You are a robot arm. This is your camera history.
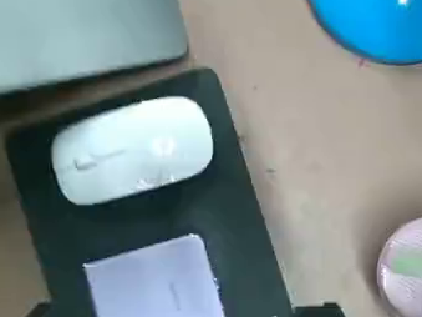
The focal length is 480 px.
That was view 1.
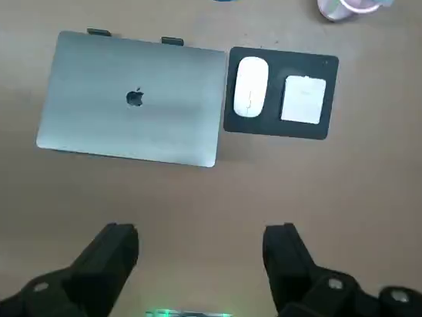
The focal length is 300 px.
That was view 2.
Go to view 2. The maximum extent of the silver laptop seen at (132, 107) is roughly thirty centimetres.
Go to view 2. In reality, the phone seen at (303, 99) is eight centimetres wide.
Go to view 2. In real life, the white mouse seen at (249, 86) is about eleven centimetres long.
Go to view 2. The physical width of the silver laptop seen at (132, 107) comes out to twenty-one centimetres.
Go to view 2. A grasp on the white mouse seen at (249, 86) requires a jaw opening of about six centimetres.
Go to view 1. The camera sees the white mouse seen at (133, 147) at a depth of thirty-two centimetres.
